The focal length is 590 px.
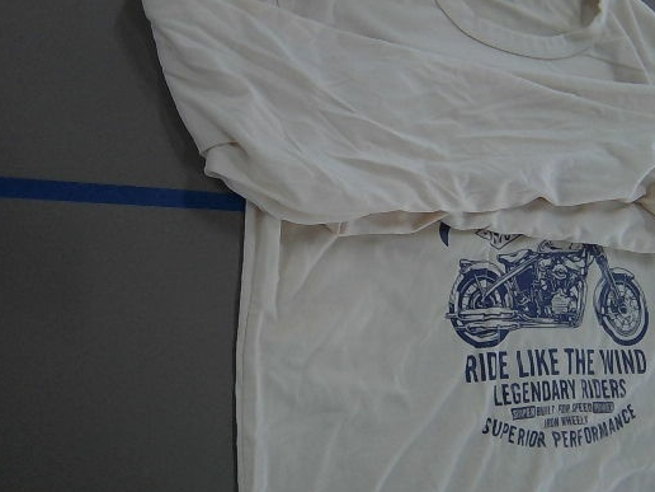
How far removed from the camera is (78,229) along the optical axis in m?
0.291

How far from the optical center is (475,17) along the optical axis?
41.7 centimetres

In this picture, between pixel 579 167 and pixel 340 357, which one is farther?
pixel 579 167

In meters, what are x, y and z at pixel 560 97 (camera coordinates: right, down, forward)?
(0.169, -0.108, 0.427)

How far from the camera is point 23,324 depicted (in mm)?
274

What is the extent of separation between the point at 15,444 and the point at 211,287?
11.3 centimetres

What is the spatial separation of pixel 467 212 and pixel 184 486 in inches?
9.01

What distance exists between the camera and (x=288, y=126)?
34.2 centimetres

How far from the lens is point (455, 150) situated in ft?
1.262

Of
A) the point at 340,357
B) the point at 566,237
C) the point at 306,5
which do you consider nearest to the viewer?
the point at 340,357

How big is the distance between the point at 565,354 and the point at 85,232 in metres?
0.308

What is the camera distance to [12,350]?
10.65 inches

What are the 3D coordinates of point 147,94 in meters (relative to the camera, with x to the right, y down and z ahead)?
(-0.097, -0.081, 0.317)

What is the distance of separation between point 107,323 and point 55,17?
0.161 metres

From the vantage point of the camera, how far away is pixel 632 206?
1.443ft

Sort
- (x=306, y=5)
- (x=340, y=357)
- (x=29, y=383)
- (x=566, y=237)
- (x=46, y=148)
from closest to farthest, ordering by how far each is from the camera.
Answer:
(x=29, y=383) → (x=46, y=148) → (x=340, y=357) → (x=306, y=5) → (x=566, y=237)

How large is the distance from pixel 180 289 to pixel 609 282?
0.305 metres

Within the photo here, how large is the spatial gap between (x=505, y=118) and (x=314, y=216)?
0.558 ft

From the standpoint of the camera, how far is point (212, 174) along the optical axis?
31.9 cm

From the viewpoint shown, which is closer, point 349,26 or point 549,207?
point 349,26

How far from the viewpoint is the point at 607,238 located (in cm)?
42.1

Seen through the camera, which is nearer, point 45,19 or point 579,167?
point 45,19

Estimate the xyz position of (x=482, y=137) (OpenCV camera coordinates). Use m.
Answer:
(0.105, -0.073, 0.396)
